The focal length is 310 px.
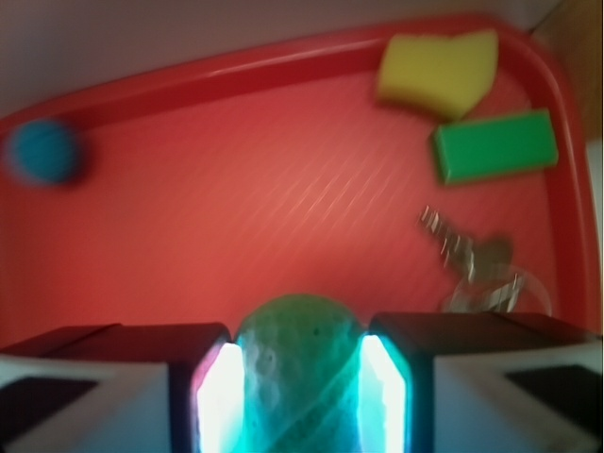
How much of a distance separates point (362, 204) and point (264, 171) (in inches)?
2.37

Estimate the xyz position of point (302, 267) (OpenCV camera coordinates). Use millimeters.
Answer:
(9, 21, 182)

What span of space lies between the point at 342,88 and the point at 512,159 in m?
0.102

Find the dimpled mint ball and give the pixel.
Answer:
(297, 373)

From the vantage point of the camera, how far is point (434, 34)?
15.8cm

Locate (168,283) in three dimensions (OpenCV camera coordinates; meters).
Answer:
(-0.072, 0.032, 0.188)

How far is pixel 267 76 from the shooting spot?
17.5 centimetres

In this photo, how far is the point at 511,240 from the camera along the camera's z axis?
0.172 metres

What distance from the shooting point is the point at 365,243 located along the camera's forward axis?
0.586ft

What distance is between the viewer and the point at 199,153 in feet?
0.606

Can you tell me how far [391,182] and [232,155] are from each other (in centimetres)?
9.4

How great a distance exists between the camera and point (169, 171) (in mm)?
186

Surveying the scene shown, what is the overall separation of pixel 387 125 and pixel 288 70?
0.212ft

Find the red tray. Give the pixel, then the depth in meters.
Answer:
[236, 217], 0.183 meters

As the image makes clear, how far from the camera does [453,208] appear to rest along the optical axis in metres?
0.174

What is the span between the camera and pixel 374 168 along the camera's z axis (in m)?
0.179
